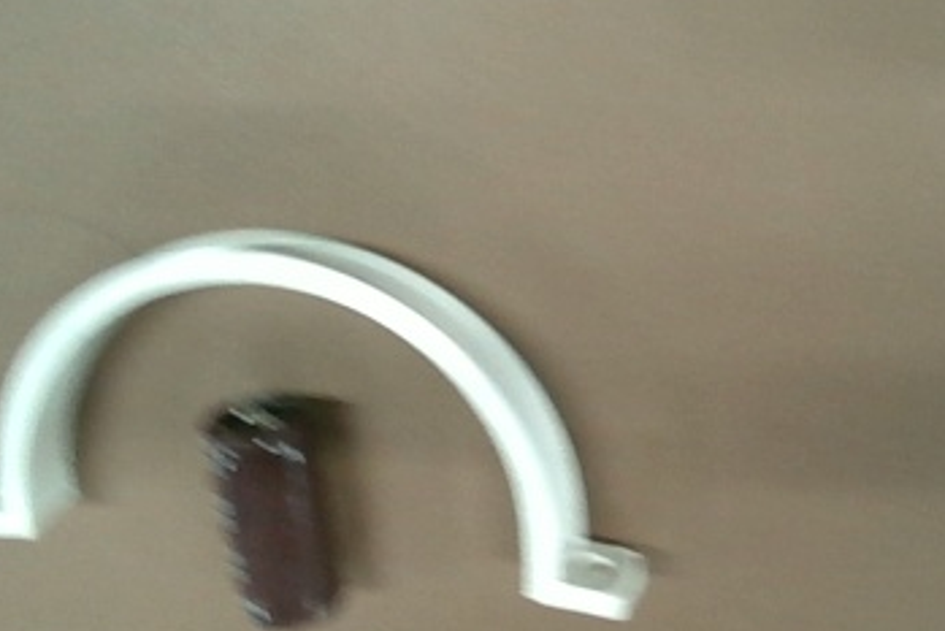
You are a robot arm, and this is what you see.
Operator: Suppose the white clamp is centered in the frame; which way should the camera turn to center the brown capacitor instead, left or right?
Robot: Left
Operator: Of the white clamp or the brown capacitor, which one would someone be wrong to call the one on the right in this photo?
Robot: The brown capacitor
